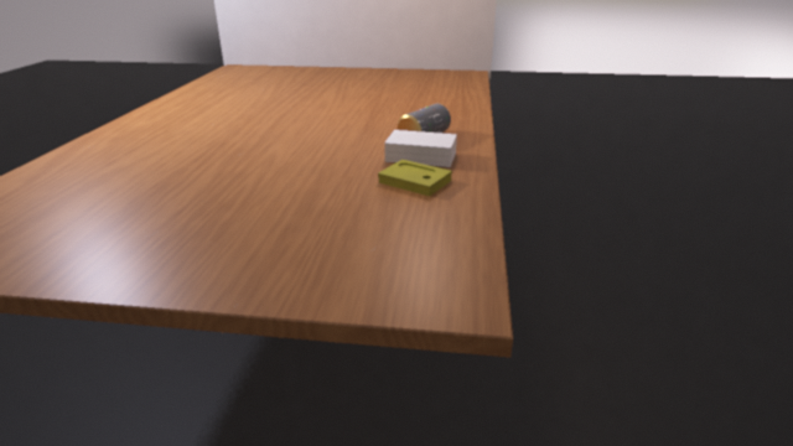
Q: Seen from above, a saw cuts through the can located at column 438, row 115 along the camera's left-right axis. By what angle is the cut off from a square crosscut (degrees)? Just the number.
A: 39
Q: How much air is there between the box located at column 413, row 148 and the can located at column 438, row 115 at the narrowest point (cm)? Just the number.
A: 1.2
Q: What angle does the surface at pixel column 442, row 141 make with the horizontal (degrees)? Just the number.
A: 2
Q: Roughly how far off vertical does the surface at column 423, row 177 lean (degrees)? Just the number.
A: 88
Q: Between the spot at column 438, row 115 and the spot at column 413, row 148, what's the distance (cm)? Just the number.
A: 16.4
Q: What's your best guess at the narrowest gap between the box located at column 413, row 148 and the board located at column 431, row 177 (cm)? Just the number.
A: 2.7
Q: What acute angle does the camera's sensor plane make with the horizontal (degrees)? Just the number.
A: 62
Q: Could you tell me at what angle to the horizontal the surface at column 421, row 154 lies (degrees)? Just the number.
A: 90
